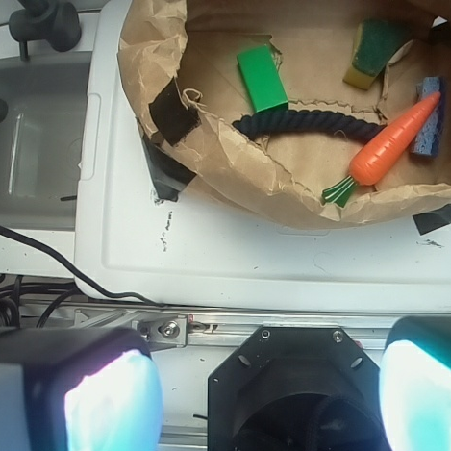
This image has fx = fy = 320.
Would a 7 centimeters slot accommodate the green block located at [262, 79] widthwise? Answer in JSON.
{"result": true}

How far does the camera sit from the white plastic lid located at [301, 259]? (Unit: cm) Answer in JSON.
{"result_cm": 28.2}

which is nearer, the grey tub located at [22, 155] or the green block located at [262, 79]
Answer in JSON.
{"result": "green block"}

